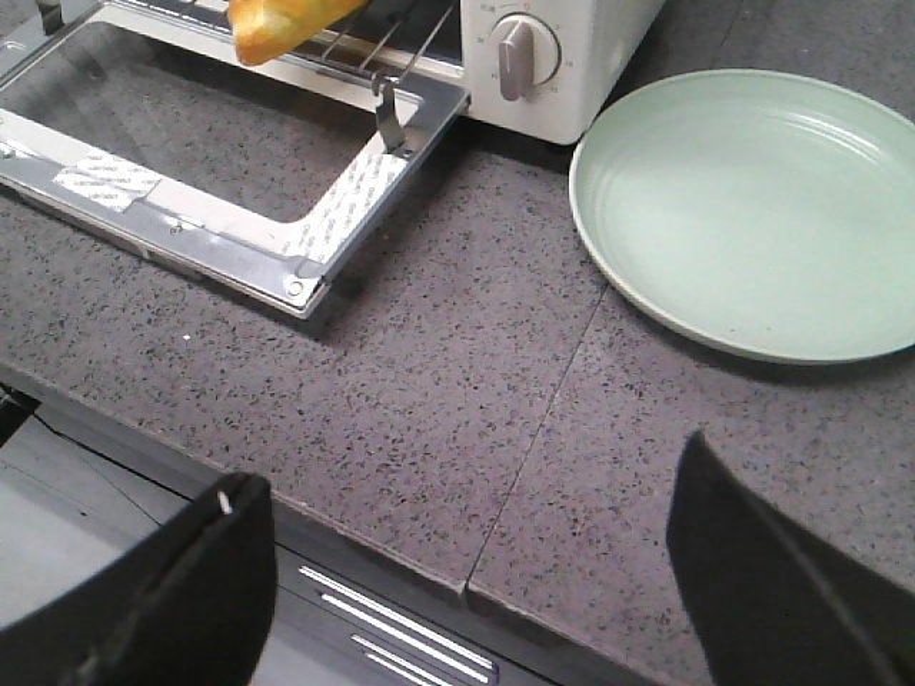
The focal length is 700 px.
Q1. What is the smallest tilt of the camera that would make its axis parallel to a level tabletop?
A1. 56°

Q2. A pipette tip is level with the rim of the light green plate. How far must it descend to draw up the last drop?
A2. 2.3 centimetres

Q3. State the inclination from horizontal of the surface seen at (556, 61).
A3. 88°

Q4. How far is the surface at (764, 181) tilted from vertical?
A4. 87°

